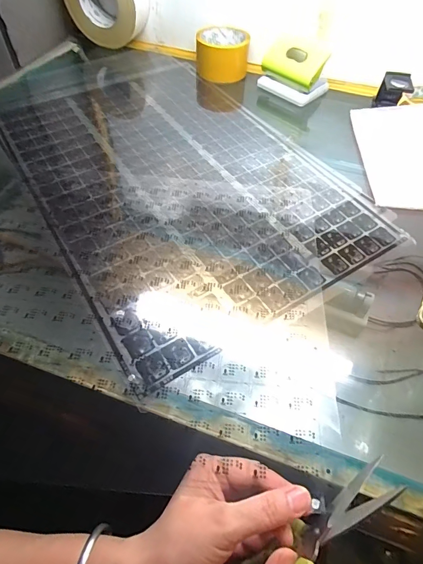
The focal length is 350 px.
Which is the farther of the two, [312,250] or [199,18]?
[199,18]

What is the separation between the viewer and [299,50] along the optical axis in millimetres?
566

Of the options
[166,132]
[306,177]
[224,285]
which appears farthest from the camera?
[166,132]

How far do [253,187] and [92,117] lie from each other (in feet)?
0.953

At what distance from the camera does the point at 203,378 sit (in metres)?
0.302

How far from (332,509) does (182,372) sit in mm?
149

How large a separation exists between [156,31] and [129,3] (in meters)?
0.079

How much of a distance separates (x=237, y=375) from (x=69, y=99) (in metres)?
0.522

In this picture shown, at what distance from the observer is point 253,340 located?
1.063 feet

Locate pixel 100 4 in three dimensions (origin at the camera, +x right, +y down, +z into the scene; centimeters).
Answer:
(-21.3, -53.2, 66.8)

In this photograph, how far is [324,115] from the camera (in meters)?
0.731

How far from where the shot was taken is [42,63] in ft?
2.178

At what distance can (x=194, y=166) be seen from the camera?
1.563ft

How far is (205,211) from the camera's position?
1.392 feet

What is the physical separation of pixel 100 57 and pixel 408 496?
34.78 inches

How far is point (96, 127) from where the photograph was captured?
0.527 m

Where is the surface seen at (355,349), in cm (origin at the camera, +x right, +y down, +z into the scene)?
(21.2, 9.9, 51.3)

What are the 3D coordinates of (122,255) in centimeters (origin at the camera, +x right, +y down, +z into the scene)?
(-9.7, -2.9, 38.0)

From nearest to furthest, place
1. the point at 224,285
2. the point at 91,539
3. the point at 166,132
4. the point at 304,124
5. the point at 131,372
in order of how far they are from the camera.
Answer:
the point at 91,539 → the point at 131,372 → the point at 224,285 → the point at 166,132 → the point at 304,124

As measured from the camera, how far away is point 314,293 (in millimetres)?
356

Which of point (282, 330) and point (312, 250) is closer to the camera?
point (282, 330)

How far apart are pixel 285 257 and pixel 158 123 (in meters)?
0.309

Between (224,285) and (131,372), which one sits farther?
(224,285)
